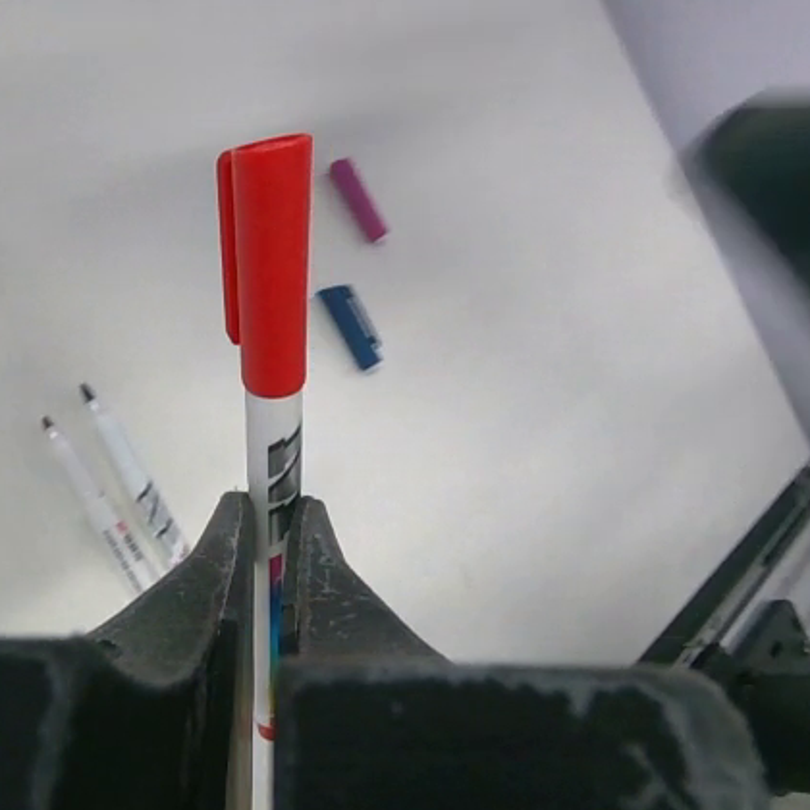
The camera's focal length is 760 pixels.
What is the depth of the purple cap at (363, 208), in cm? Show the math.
Real span ≈ 4.4 cm
Opposite edges: (335, 160), (381, 240)
Apparent span = √((381 − 335)² + (240 − 160)²) = 92 px
Depth = focal length × real span ÷ apparent span = 760 × 4.4 ÷ 92 = 36.3 cm
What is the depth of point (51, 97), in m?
0.294
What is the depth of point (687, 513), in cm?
47.6
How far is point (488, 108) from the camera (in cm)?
46.2
